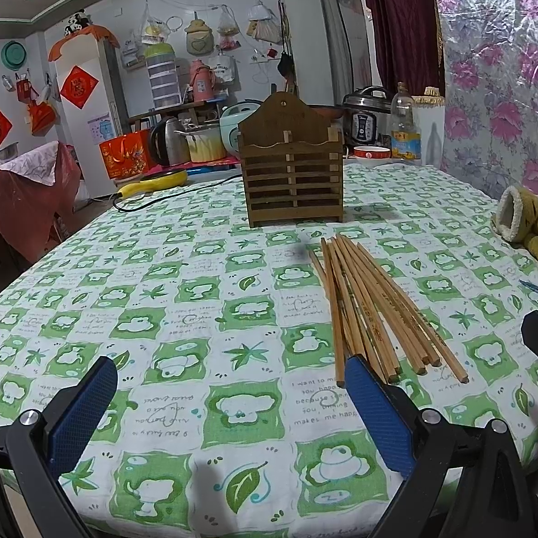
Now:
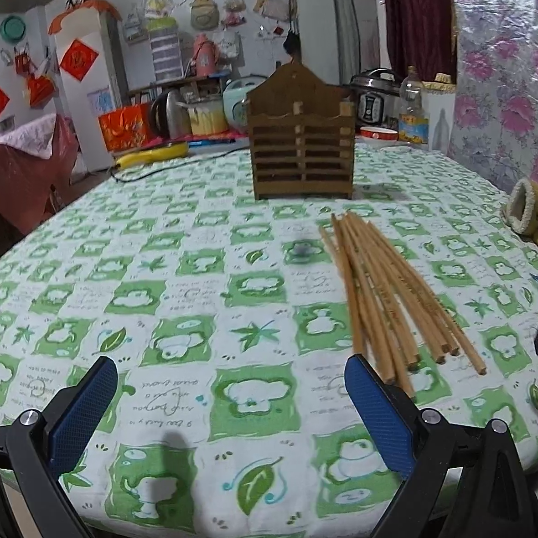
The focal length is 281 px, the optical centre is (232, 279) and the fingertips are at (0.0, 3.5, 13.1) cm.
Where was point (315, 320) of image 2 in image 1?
[301, 340]
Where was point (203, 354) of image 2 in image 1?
[198, 373]
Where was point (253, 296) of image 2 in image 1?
[245, 320]
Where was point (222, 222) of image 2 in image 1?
[218, 250]
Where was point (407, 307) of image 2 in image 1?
[390, 323]
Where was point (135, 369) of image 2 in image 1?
[137, 387]
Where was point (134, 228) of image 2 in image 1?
[136, 258]
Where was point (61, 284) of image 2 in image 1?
[69, 311]
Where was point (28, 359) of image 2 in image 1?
[40, 379]
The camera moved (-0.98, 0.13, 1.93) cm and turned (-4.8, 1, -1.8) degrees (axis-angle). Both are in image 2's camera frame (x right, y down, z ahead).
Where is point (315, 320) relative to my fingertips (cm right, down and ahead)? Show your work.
Match in image 1: (301, 340)
Lens distortion: small
With the camera's turn undone = (301, 340) rotated by (4.8, -1, 1.8) degrees = (293, 318)
Disparity in x = 293 − 315 = -22 px
Pixels from centre = 293 − 232 = 61 px
Depth = (focal length × move right − pixels from centre × move ahead) / disparity = (281 × (-0.98) − 61 × 1.93) / (-22) = (-275.38 − 117.73) / (-22) = -393.11 / (-22) = 17.9 cm
Right of the camera ≈ 5.5 cm
Down from the camera ≈ 2.7 cm
Offset = (right, down, depth) − fingertips = (5.5, 2.7, 17.9) − (0.0, 3.5, 13.1) = (5.5, -0.8, 4.8) cm
If I closed now, would that point be between the fingertips? no
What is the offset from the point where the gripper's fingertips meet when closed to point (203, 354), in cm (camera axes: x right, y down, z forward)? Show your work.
Match in image 1: (198, 373)
Lens distortion: small
With the camera's turn undone = (198, 373) rotated by (4.8, -1, 1.8) degrees = (191, 347)
Disparity in x = 191 − 203 = -12 px
Pixels from centre = 191 − 232 = -41 px
Depth = (focal length × move right − pixels from centre × move ahead) / disparity = (281 × (-0.98) − (-41) × 1.93) / (-12) = (-275.38 − (-79.13)) / (-12) = -196.25 / (-12) = 16.4 cm
Right of the camera ≈ -1.7 cm
Down from the camera ≈ 4.5 cm
Offset = (right, down, depth) − fingertips = (-1.7, 4.5, 16.4) − (0.0, 3.5, 13.1) = (-1.7, 1.0, 3.3) cm
If I closed now, would that point be between the fingertips? no
